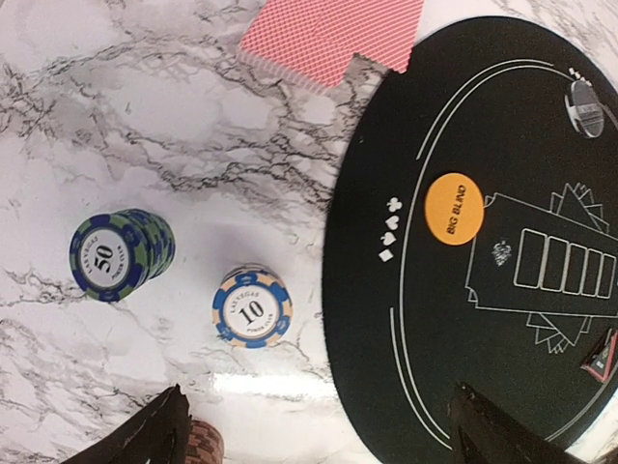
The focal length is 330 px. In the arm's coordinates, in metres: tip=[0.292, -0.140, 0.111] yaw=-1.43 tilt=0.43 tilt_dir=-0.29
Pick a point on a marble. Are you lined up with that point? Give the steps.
Marble: at (131, 106)
Spot straight below the gripper: (286, 318)
Gap right in the image: about -0.097 m
Gap up in the image: about 0.135 m
Image right, in the arm's axes = (cos(yaw), sin(yaw)) = (cos(-1.43), sin(-1.43)) = (0.140, -0.990)
Image up, in the arm's axes = (-sin(yaw), cos(yaw)) = (0.990, 0.140)
Move = gap right * image right + gap up * image up = -0.097 * (0.140, -0.990) + 0.135 * (0.990, 0.140) = (0.120, 0.115) m
Target = tip + move = (0.292, -0.140) + (0.120, 0.115) = (0.412, -0.025) m
Distance to move = sqrt(0.120^2 + 0.115^2) = 0.166 m
Lined up (within 0.02 m)? 0.166 >= 0.02, so no
